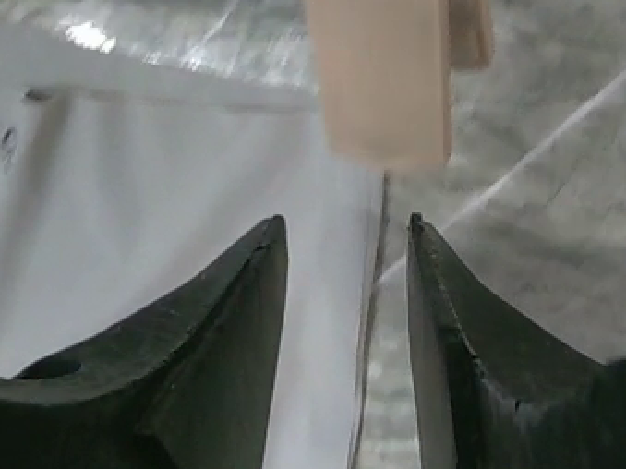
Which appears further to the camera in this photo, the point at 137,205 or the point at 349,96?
the point at 137,205

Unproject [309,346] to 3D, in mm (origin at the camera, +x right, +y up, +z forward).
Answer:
(-1, -29, 196)

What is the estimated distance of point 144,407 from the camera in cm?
6.9

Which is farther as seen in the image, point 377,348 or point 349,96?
point 377,348

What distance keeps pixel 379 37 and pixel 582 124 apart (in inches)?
3.20

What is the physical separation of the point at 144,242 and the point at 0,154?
47 millimetres

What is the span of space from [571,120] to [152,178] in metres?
0.106

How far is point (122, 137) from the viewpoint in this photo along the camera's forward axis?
19.1cm

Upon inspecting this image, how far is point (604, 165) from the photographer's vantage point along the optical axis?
160mm

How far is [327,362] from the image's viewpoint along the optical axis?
0.643 feet

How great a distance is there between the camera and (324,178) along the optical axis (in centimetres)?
17.9

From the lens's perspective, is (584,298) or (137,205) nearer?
(584,298)

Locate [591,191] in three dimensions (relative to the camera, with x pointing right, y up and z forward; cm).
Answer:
(6.4, 1.0, 16.3)

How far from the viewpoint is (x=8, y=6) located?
0.187 metres

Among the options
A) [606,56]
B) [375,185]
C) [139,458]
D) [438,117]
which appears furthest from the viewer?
[375,185]

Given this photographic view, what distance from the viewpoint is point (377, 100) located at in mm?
104

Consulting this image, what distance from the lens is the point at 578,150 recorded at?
0.160 metres

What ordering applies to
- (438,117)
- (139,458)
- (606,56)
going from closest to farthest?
1. (139,458)
2. (438,117)
3. (606,56)

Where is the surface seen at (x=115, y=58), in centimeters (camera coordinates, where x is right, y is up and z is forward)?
(-5.0, 4.5, 18.4)

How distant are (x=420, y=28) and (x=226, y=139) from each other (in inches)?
3.84

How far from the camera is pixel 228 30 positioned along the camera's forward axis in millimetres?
174

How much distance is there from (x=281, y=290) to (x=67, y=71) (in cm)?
8.3
